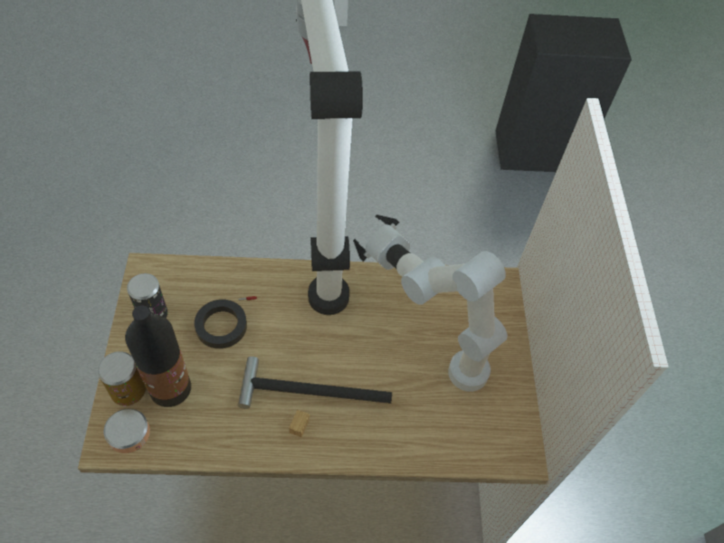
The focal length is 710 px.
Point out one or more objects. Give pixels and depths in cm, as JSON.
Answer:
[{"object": "bottle", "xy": [157, 357], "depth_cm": 129.7}, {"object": "can", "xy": [147, 293], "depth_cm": 148.3}]

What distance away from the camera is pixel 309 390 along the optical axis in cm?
148.7

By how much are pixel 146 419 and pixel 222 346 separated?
22.4cm

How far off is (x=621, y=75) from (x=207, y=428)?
182.4 centimetres

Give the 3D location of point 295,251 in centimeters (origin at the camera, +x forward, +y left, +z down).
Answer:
(252.1, 23.8, -7.3)

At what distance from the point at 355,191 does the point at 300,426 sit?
4.622 ft

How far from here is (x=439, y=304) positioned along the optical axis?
165.3cm

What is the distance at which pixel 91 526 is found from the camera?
195.6 cm

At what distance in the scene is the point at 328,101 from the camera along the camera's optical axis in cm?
108.9

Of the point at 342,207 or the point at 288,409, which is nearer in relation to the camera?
the point at 342,207

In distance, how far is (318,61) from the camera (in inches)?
45.21

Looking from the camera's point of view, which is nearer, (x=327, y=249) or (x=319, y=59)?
(x=319, y=59)

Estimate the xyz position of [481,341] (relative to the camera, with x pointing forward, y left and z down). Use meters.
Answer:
(1.379, -0.233, 0.137)

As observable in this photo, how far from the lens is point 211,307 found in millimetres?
1586

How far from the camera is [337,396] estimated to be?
4.891 feet

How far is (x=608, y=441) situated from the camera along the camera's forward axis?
2.182 m

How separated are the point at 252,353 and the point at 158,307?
0.744 ft

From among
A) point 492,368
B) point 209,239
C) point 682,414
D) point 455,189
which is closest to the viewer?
point 492,368
